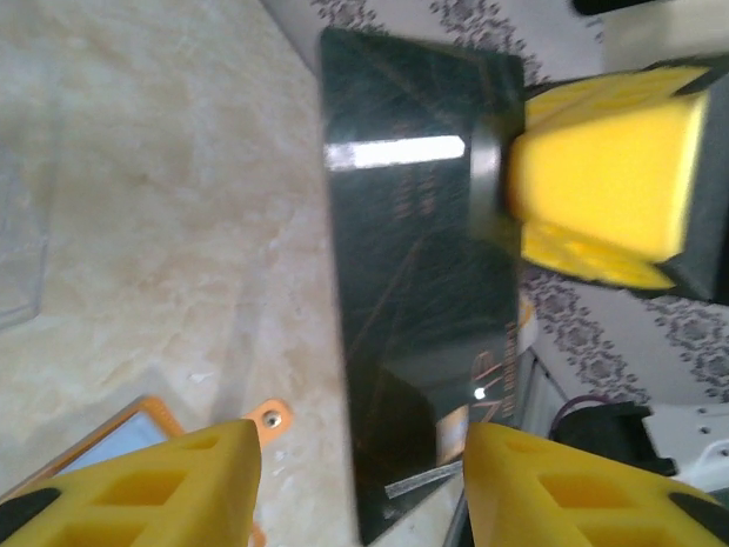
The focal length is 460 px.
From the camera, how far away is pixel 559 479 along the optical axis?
7.0 cm

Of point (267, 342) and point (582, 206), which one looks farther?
point (267, 342)

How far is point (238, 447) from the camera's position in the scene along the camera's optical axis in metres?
0.08

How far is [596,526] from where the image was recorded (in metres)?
0.06

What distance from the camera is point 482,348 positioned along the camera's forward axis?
104 millimetres

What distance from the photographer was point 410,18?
658 millimetres

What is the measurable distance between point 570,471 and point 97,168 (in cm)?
33.5

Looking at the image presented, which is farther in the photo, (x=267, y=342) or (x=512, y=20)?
(x=512, y=20)

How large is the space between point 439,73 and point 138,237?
274 mm

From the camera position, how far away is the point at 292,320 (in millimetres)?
370

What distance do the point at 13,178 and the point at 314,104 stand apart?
16.40 inches

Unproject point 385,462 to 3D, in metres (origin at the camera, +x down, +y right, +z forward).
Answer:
(0.040, 0.004, 0.097)

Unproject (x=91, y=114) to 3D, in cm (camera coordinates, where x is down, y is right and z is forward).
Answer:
(-11.5, -19.7, 32.9)

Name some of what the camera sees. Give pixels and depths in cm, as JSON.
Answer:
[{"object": "black credit card", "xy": [419, 285], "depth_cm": 9.3}]

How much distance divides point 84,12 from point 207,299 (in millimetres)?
273

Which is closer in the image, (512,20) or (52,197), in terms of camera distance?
(52,197)

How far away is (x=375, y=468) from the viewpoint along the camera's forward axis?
0.315 ft

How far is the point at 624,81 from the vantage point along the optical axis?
120 mm
